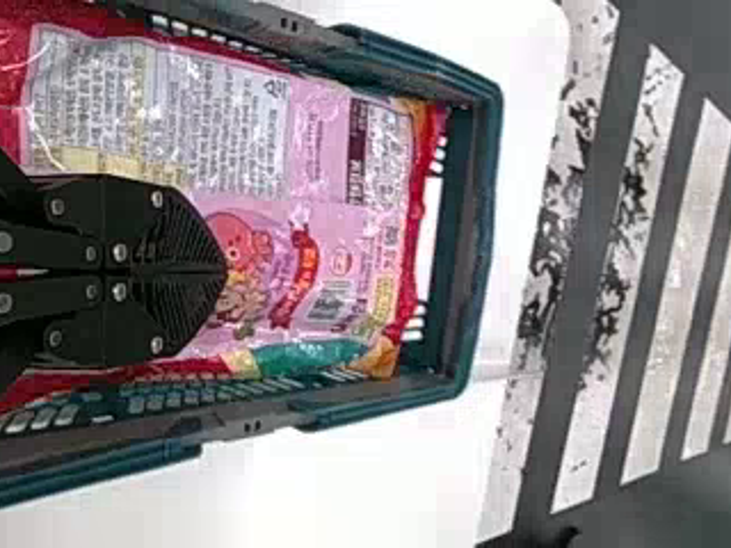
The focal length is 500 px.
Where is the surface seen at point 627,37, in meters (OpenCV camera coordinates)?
(1.120, -1.015, 2.083)

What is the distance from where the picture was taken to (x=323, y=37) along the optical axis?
23.9cm

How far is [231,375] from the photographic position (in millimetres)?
297

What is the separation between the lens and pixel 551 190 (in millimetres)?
1931

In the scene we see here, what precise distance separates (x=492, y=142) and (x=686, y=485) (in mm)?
4352

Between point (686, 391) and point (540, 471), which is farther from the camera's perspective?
point (686, 391)

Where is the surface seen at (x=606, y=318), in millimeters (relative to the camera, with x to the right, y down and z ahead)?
(1171, 216, 2383)

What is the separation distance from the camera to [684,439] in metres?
3.392

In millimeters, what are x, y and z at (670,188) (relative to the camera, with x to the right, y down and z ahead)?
(1621, -457, 2590)

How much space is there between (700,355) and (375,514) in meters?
3.588

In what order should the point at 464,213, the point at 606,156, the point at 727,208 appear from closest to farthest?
the point at 464,213
the point at 606,156
the point at 727,208

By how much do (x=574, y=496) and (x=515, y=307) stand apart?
92.13 inches

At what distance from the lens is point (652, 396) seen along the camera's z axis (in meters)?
2.904

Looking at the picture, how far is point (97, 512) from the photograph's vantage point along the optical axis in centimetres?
35.6

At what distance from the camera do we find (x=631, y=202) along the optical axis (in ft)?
7.698

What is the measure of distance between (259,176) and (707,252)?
356.1 cm

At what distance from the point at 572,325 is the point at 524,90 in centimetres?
184.8

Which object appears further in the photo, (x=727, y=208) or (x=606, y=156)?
(x=727, y=208)

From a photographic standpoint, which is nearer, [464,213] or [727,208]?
[464,213]

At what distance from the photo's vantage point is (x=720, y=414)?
3851 mm

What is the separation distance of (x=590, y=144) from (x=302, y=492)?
2.010 m

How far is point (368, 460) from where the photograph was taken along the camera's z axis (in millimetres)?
509

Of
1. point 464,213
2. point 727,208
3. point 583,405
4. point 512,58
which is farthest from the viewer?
point 727,208
